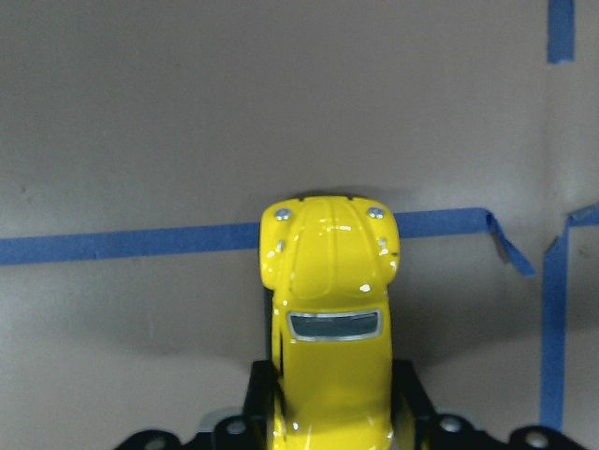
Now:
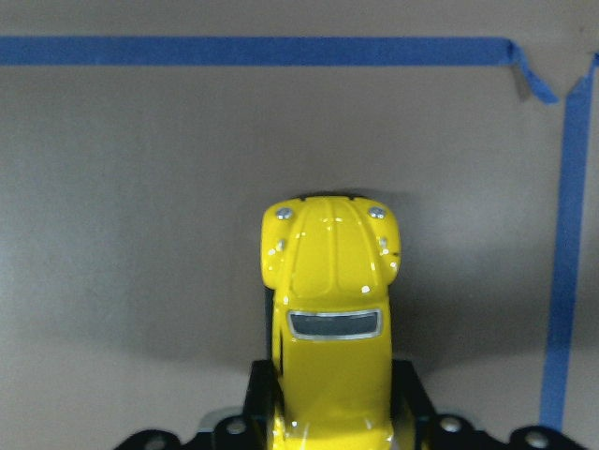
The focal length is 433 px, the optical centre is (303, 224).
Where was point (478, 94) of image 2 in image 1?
[461, 254]
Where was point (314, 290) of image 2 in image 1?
moved
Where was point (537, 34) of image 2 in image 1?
[514, 197]
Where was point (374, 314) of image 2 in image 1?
moved
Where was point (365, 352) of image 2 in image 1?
moved
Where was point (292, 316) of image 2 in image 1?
moved
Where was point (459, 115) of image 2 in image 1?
[443, 275]
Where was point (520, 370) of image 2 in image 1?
out of view
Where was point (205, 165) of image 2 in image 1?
[205, 336]
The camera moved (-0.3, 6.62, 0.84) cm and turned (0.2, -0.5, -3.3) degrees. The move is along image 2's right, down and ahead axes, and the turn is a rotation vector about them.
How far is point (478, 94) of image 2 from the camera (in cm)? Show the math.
Same point in image 1: (461, 254)
Lens distortion: small
Without the rotation = (461, 254) rotated by (-0.2, 0.5, 3.3) degrees = (463, 265)
Disparity in y = 265 - 94 = 171 px
Pixels from centre = 265 - 224 = 41 px
Depth = (focal length * move down - pixels from centre * move ahead) / disparity = (433 * 6.62 - 41 * 0.84) / 171 = (2866.46 - 34.44) / 171 = 2832.02 / 171 = 16.6 cm
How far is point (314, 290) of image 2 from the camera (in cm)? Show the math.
Same point in image 1: it moved, so can't triangulate
Depth ≈ 13.7 cm
